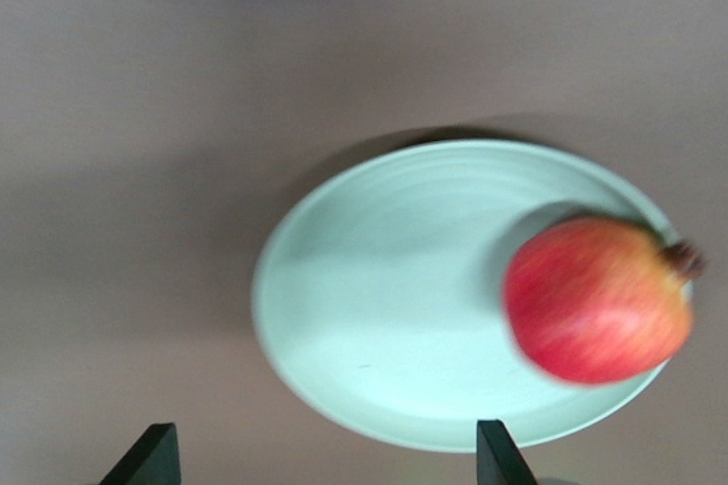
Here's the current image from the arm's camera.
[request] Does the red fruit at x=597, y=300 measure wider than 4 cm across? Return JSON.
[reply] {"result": true}
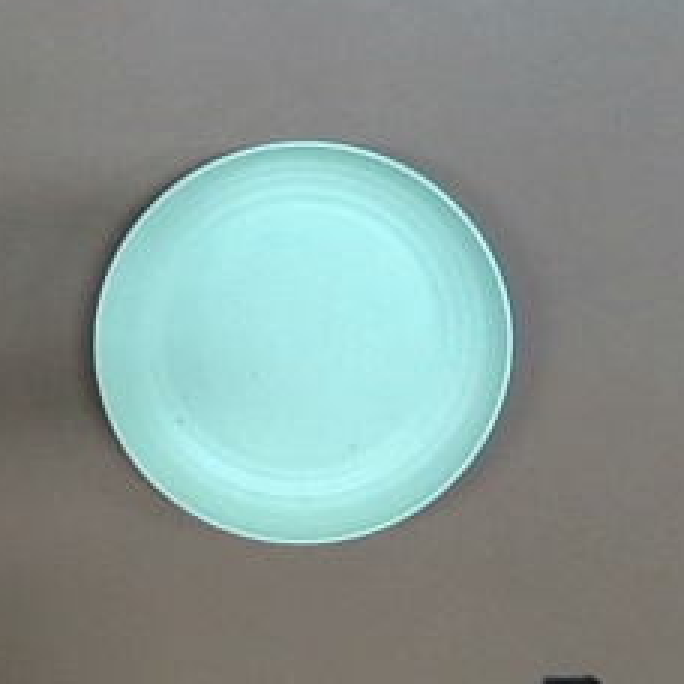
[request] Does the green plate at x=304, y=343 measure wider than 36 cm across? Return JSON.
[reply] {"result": false}
